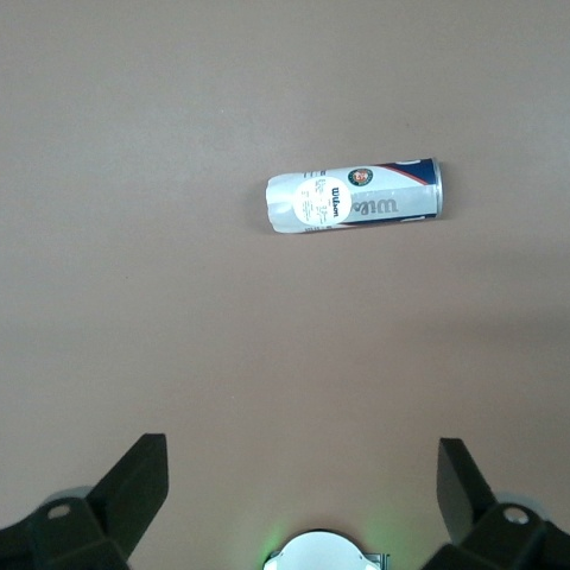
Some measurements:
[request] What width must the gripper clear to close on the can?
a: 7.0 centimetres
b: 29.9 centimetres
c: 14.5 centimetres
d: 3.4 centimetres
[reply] a
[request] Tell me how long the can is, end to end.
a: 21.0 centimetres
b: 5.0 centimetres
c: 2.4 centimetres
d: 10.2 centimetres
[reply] a
